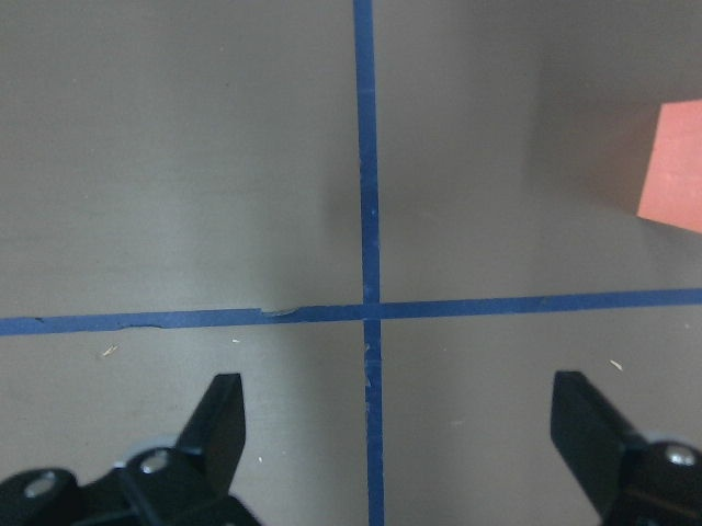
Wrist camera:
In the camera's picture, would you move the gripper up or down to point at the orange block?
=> up
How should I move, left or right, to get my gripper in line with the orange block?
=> right
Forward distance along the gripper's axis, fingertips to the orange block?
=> 12.2 cm
